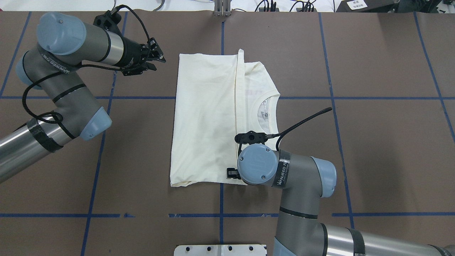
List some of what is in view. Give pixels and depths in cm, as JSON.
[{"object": "grey aluminium frame post", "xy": [222, 8], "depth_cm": 99.1}]
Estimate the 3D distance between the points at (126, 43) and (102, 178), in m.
0.442
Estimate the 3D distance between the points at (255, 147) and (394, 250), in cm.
31.9
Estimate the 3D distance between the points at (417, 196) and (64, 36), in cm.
103.1
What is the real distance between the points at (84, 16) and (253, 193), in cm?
97.9
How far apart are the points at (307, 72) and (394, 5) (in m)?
0.614
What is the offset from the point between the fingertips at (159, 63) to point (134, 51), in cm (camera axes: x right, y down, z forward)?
-1.8, 1.1, -15.5
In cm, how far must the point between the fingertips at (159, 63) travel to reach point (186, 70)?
17.0
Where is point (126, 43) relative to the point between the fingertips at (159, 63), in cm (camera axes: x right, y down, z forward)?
-3.0, -0.2, -17.1
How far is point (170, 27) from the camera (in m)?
1.016
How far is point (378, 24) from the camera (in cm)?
102.6
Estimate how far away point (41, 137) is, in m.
0.504
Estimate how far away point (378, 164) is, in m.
0.824
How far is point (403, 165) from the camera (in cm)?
82.1
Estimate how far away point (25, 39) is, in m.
0.979
